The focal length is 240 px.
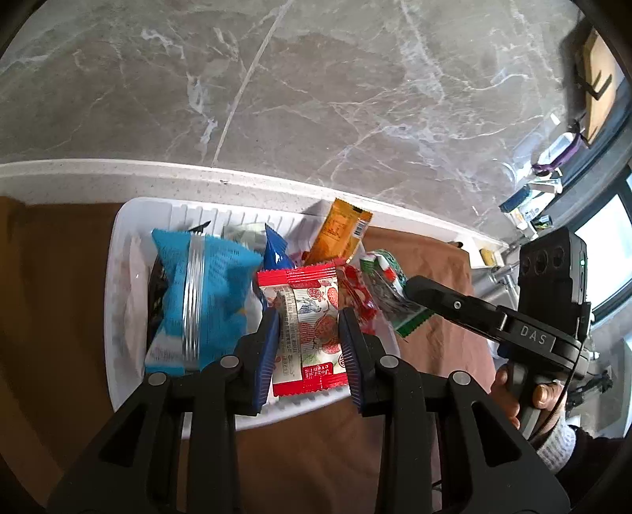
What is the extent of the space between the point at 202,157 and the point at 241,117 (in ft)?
0.171

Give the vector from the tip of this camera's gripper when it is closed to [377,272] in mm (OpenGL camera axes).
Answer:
(46, 22, -28)

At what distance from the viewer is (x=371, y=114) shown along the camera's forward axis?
19.2cm

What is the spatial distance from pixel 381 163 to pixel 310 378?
23.5cm

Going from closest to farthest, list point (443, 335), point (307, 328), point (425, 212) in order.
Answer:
1. point (307, 328)
2. point (443, 335)
3. point (425, 212)

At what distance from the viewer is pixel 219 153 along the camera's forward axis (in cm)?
19.2

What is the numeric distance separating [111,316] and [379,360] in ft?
0.556

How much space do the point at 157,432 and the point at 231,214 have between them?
212 millimetres

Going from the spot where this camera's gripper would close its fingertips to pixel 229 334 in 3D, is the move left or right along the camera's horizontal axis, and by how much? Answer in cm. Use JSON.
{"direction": "left", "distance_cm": 4.8}

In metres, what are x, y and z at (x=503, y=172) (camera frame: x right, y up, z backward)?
(0.353, 0.147, -0.321)

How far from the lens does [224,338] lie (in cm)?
13.3

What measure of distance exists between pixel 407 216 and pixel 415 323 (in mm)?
241

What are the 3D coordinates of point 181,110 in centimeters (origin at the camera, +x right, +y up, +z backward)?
(-9.6, 10.7, -14.3)

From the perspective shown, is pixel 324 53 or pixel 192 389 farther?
pixel 324 53

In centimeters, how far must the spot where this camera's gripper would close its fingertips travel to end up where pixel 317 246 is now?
12.3

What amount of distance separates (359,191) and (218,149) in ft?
0.591

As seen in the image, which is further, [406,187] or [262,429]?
[406,187]

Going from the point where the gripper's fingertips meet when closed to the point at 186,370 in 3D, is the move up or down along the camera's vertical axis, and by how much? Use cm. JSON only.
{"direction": "down", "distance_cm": 3.5}

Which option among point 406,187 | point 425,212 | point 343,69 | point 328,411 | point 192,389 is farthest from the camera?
point 425,212

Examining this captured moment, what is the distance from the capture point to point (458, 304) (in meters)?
0.137

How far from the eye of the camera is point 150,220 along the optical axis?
191 mm

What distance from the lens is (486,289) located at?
2.609 feet

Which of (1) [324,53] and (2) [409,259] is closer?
(1) [324,53]

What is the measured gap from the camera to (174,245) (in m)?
0.137

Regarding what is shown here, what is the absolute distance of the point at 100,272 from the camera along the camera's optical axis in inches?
5.96

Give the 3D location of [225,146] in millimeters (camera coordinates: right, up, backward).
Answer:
(-73, 92, -188)

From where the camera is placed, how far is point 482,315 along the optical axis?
0.120 meters
